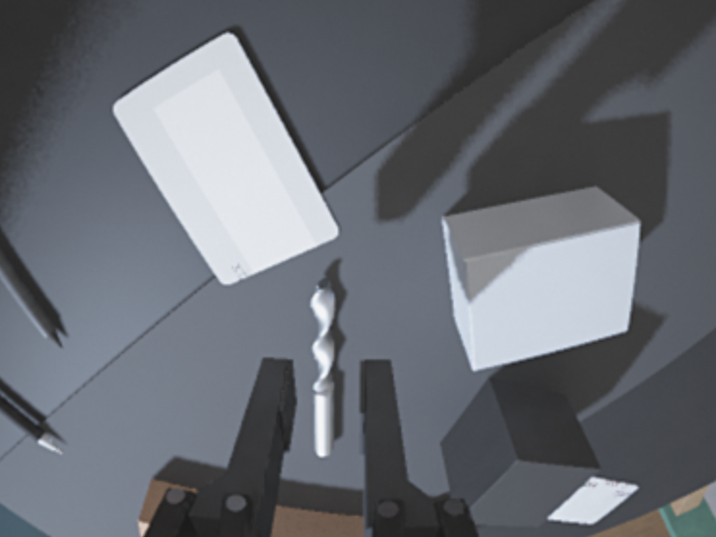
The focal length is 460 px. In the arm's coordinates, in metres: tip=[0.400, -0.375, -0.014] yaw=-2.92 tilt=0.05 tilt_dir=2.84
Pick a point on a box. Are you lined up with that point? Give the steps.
Box: pixel (541, 275)
Spot straight below the gripper: (328, 311)
Gap right in the picture: about 0.073 m
Gap up in the picture: about 0.033 m
Picture right, in the arm's axes = (cos(yaw), sin(yaw)) = (cos(-2.92), sin(-2.92)) = (-0.976, -0.220)
Picture up, in the arm's axes = (-sin(yaw), cos(yaw)) = (0.220, -0.976)
Move = gap right * picture right + gap up * picture up = 0.073 * (-0.976, -0.220) + 0.033 * (0.220, -0.976) = (-0.064, -0.048) m
Target = tip + move = (0.400, -0.375) + (-0.064, -0.048) = (0.336, -0.423) m
Distance to move = sqrt((-0.064)^2 + (-0.048)^2) = 0.080 m
Lined up (within 0.02 m)? 0.080 >= 0.02, so no
